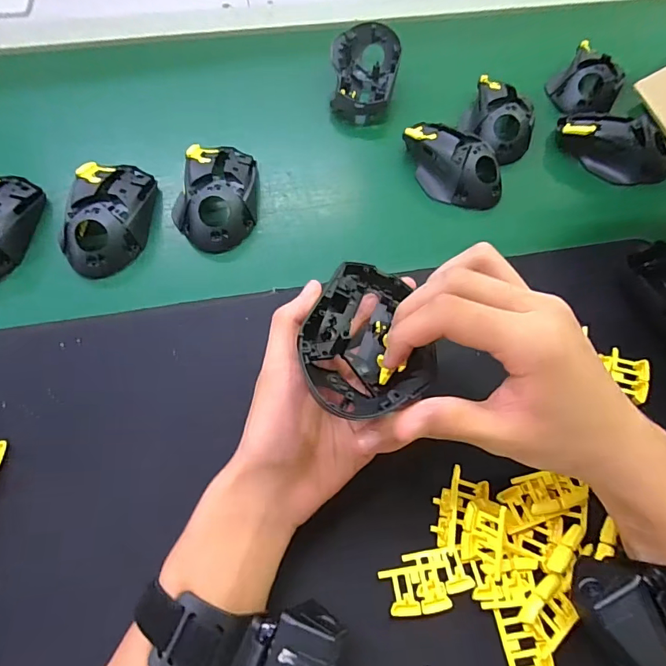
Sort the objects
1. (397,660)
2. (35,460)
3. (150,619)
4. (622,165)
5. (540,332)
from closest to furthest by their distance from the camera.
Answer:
1. (540,332)
2. (150,619)
3. (397,660)
4. (35,460)
5. (622,165)

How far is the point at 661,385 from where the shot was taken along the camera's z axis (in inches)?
14.01

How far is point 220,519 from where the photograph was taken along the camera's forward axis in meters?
0.23

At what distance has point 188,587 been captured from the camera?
22.6cm

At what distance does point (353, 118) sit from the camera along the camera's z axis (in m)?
0.48

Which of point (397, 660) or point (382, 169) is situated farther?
point (382, 169)

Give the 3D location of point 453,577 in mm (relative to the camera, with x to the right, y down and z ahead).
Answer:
(75, 152, 274)

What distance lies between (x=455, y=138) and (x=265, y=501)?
0.36 meters

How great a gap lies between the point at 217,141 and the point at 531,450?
47.5 centimetres

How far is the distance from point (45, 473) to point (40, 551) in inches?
1.91

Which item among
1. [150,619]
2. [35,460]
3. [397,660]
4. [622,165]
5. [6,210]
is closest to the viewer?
[150,619]

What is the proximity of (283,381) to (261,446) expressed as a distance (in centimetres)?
3.5

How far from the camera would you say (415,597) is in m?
0.27

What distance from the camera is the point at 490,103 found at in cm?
45.1

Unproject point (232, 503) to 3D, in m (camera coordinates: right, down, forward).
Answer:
(-0.053, 0.090, 0.233)

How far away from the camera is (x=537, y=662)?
25.6cm

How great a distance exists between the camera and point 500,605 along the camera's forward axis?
0.27 m

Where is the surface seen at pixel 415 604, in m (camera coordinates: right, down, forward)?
(0.050, 0.164, 0.267)

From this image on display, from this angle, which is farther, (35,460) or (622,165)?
(622,165)

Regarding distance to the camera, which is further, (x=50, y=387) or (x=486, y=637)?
(x=50, y=387)

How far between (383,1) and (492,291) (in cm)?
56.7

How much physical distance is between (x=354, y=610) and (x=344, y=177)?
0.37 m

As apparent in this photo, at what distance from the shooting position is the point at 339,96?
0.47 meters
